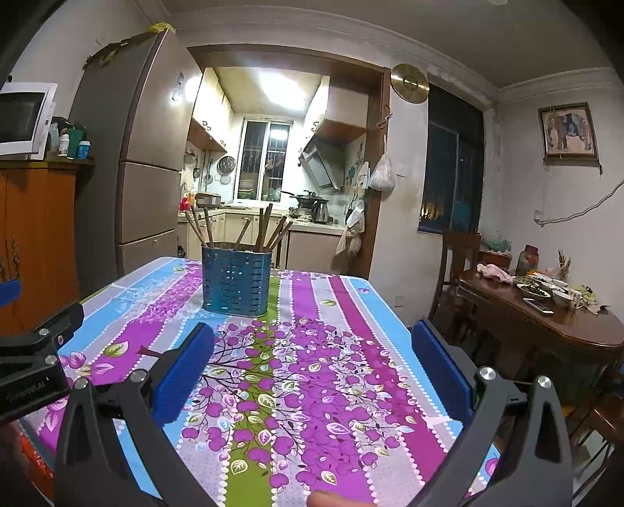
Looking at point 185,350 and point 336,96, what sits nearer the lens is point 185,350.
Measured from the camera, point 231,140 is 11 ft away.
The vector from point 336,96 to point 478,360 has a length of 8 ft.
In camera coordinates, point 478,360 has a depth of 4 ft.
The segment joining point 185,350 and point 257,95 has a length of 11 ft.
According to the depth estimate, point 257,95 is 8 ft from the camera.
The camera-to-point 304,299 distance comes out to 2 ft.
